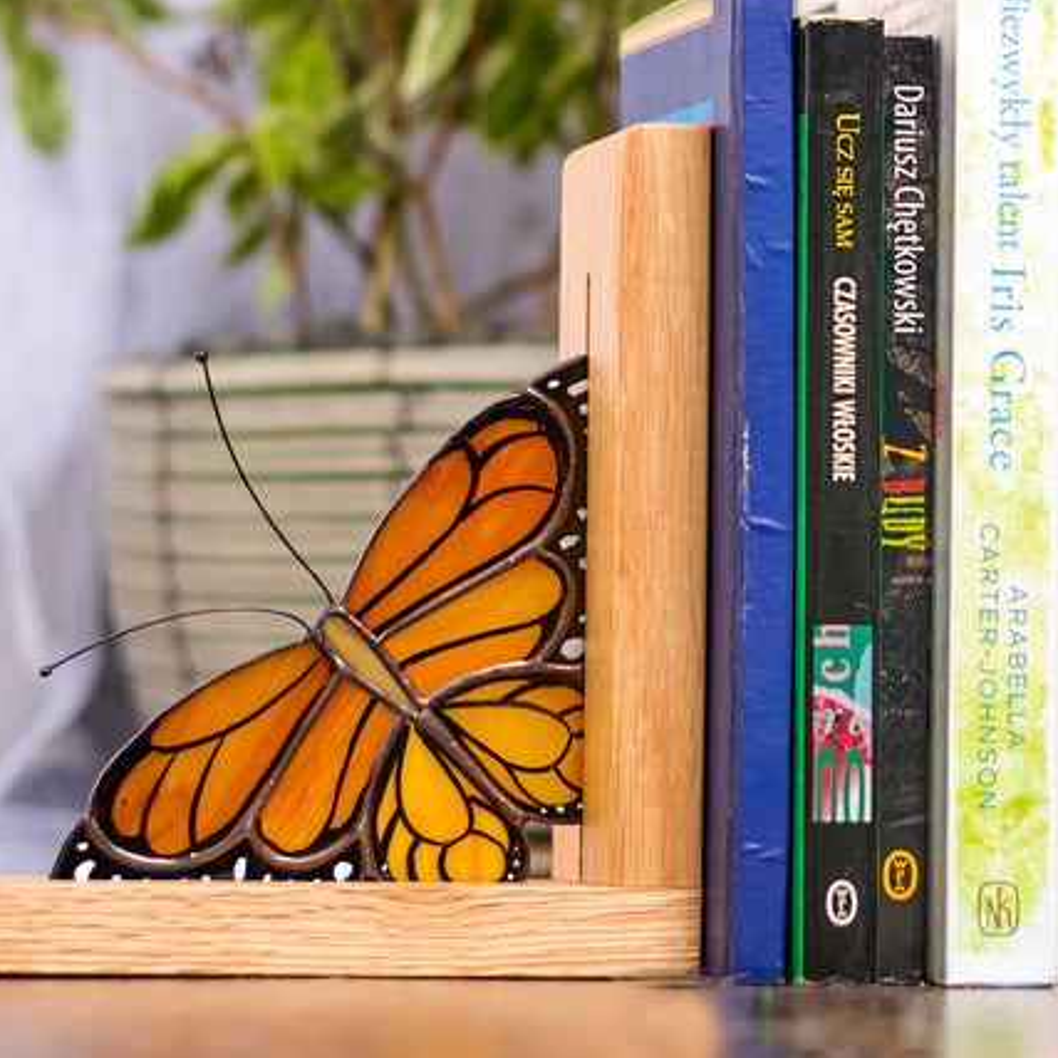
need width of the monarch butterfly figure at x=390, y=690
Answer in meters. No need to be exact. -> 0.14 meters
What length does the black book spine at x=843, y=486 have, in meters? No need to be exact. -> 0.21 meters
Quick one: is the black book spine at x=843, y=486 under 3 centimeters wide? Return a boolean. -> true
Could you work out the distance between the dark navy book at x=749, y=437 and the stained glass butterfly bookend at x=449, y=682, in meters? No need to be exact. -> 0.09 meters
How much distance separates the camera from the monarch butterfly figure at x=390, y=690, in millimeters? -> 624 millimeters
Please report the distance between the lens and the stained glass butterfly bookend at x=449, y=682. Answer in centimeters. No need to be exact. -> 63 centimeters
